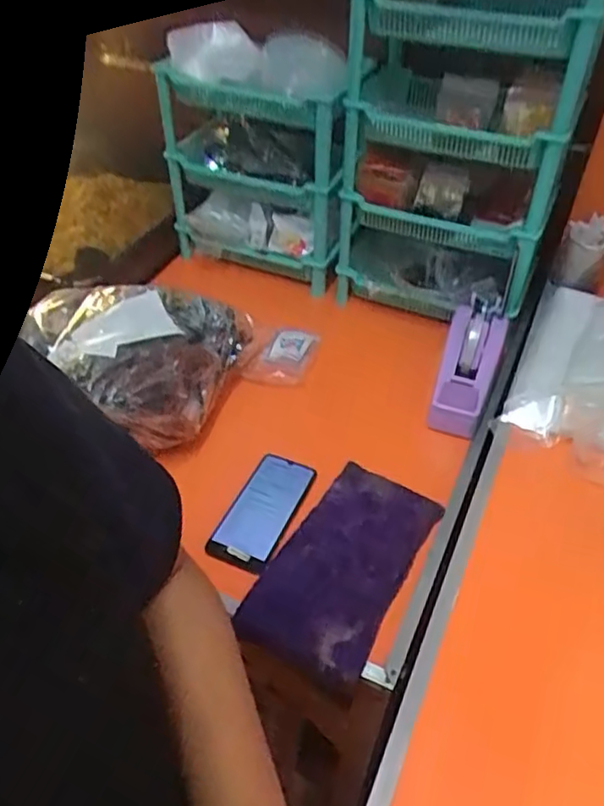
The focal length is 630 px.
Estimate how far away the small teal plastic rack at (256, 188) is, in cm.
108.8
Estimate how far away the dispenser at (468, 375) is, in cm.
91.3
